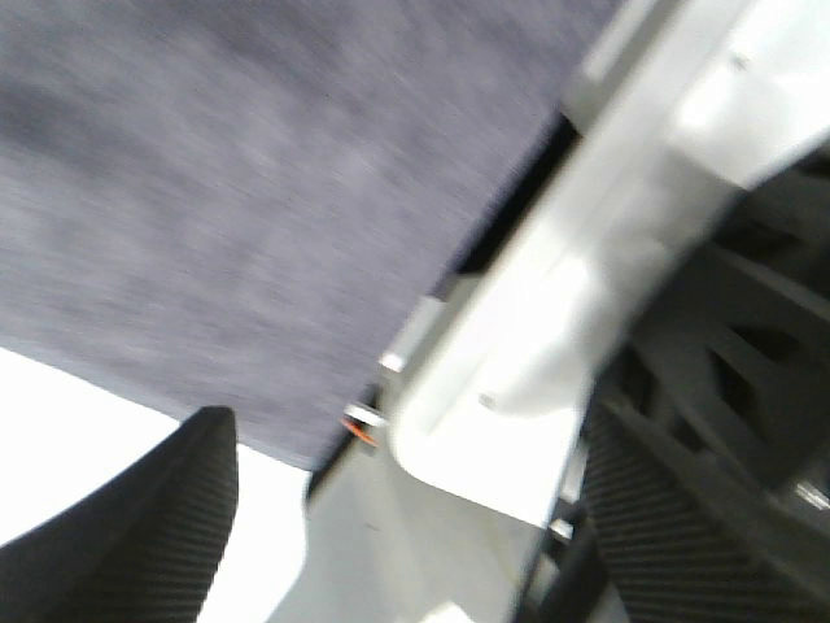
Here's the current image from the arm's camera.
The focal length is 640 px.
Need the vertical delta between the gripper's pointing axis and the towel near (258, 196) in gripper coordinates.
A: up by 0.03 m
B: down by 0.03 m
A: up by 0.03 m
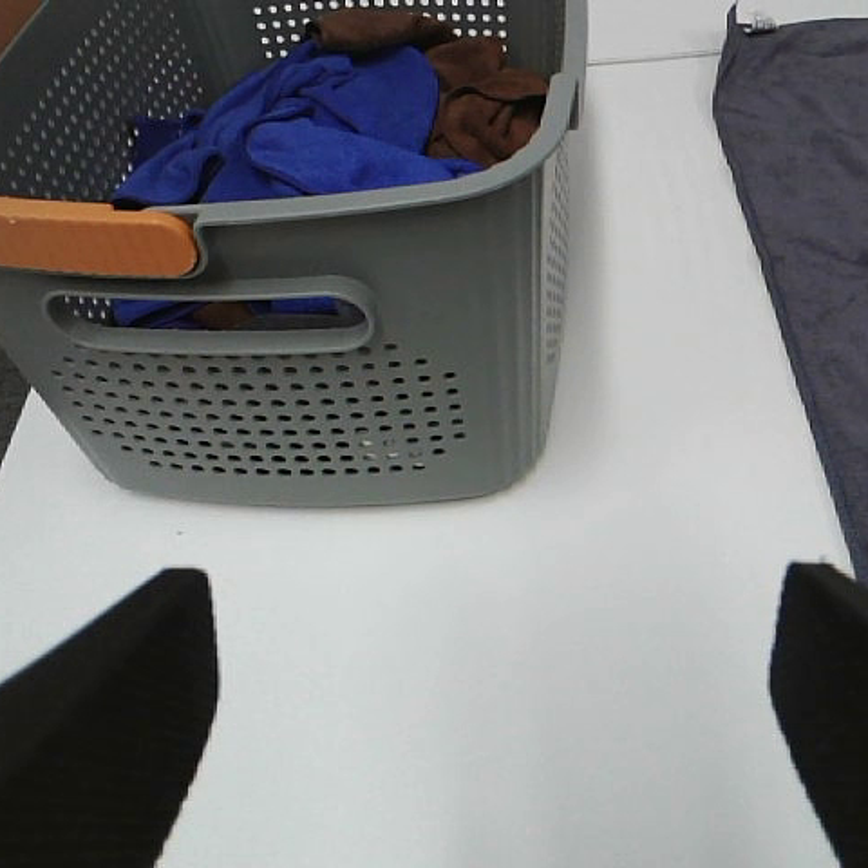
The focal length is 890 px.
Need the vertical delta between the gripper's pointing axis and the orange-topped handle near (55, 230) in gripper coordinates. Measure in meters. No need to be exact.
up by 0.02 m
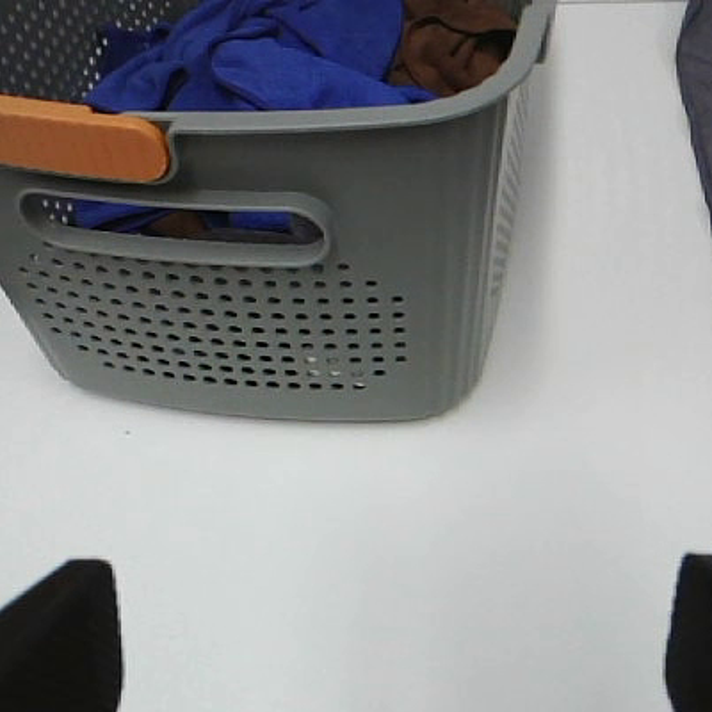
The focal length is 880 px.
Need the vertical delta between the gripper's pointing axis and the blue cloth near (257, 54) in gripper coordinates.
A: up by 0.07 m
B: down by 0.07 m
A: up by 0.07 m
